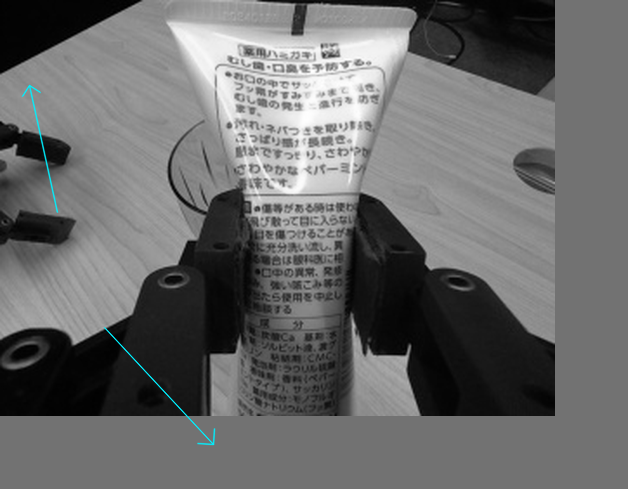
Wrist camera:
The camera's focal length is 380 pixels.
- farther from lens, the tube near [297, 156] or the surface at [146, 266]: The surface at [146, 266]
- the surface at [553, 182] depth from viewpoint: 30.2 cm
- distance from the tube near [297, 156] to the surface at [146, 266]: 21.7 cm
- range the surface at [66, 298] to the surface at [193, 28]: 24.2 cm
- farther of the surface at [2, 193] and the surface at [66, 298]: The surface at [2, 193]
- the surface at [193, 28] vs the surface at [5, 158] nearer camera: The surface at [193, 28]
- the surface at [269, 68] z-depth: 8.8 cm
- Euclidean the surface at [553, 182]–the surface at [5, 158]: 48.4 cm
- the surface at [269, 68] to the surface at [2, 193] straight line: 34.3 cm
